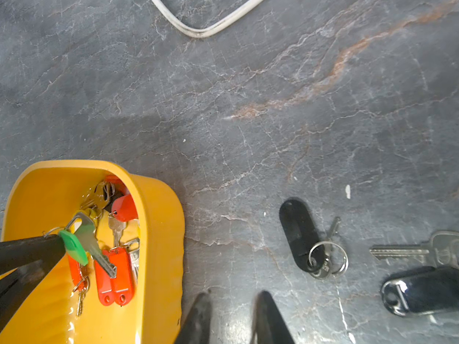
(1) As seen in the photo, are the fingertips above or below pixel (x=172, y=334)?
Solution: In the photo, the fingertips are above pixel (x=172, y=334).
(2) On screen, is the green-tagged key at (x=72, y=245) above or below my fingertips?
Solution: The green-tagged key at (x=72, y=245) appears above the fingertips in the 2D image.
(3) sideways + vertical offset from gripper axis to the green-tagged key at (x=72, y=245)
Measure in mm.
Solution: It's 126 mm to the left and 55 mm down in the gripper's frame.
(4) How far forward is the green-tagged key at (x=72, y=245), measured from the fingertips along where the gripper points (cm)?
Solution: Looks like 8.0 cm.
